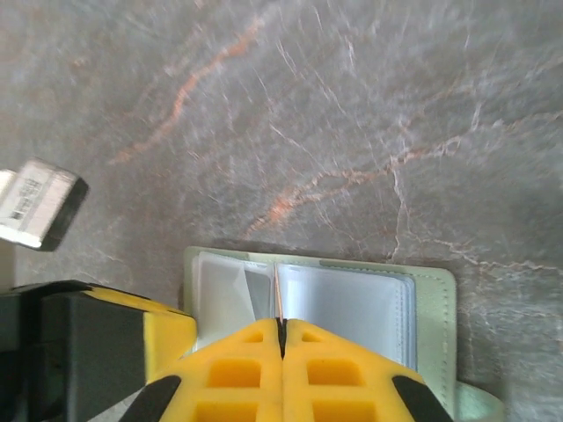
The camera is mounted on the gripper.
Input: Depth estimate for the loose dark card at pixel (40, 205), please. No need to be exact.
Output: 17 centimetres
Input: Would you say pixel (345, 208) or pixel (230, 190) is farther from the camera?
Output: Pixel (230, 190)
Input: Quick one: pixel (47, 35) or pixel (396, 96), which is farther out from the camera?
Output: Pixel (47, 35)
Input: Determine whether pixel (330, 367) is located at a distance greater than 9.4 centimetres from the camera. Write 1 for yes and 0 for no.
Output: 0
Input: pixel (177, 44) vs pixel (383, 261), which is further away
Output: Pixel (177, 44)
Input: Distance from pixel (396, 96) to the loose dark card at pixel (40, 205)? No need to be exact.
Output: 17 centimetres
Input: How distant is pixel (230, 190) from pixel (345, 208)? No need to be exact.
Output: 7 centimetres
